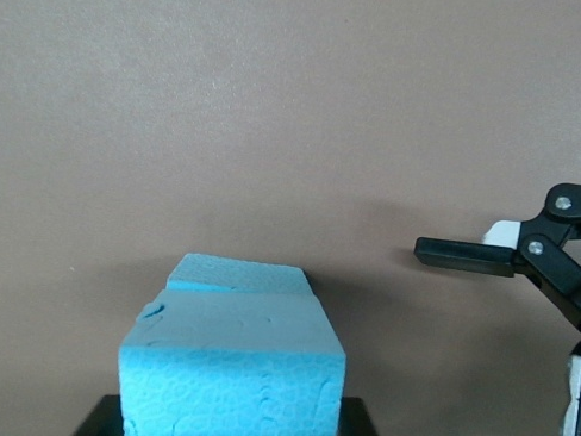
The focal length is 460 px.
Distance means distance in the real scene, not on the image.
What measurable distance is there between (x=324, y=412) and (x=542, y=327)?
18.6 cm

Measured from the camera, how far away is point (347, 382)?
0.25 m

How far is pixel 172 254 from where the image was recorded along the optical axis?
9.12 inches

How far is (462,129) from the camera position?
0.24 metres

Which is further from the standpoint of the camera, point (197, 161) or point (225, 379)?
point (197, 161)

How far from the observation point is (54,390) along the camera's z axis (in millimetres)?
233

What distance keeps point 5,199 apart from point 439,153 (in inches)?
8.62

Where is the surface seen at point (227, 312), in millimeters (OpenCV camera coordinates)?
(-20, 31, 148)

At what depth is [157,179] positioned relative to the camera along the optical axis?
22.7 centimetres

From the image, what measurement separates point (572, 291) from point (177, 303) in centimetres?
13.1

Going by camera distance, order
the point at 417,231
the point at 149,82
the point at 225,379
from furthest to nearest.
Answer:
the point at 417,231
the point at 149,82
the point at 225,379

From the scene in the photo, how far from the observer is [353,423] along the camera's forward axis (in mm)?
133

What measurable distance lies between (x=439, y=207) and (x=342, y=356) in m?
0.14

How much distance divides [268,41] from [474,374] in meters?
0.21

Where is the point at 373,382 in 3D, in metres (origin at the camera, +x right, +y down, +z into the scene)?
(0.045, 0.090, 0.249)

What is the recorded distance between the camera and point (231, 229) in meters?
0.23

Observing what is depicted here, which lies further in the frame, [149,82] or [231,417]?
[149,82]

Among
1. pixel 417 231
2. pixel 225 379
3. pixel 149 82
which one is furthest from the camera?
pixel 417 231

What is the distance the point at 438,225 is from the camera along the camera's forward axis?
9.57 inches

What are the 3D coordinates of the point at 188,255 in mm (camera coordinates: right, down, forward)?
(-51, 19, 227)

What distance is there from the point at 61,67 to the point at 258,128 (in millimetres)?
99

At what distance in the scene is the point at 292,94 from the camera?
0.23 meters

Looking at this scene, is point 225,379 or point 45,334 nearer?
point 225,379
